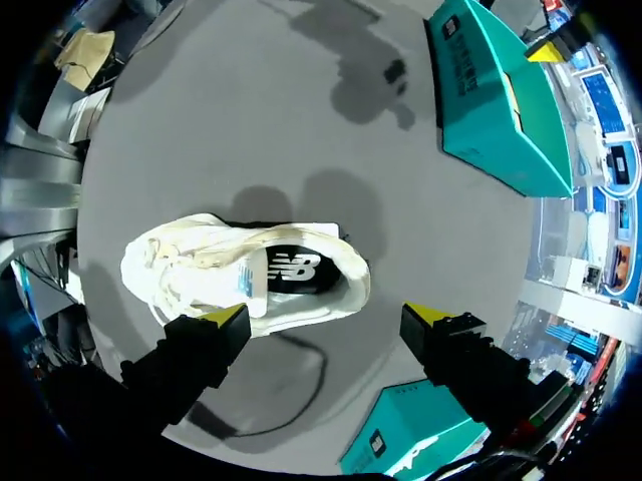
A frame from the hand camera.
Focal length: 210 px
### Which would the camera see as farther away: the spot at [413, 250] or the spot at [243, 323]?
the spot at [413, 250]

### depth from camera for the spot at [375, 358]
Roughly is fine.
28 cm

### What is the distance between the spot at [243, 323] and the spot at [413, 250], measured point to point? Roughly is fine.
25 cm

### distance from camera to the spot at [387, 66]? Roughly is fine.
25 cm

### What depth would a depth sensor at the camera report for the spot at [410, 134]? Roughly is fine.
27 cm

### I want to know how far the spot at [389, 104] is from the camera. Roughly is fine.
26 cm

